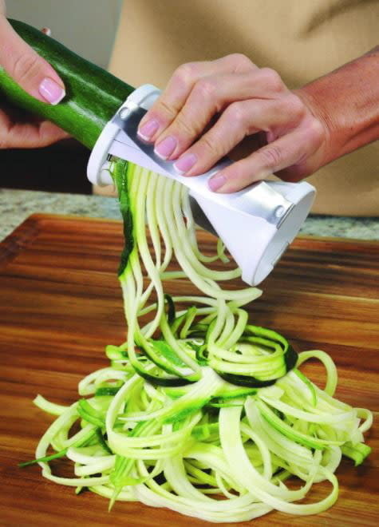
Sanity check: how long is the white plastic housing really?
About 13.3cm.
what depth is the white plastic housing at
About 73.1cm.
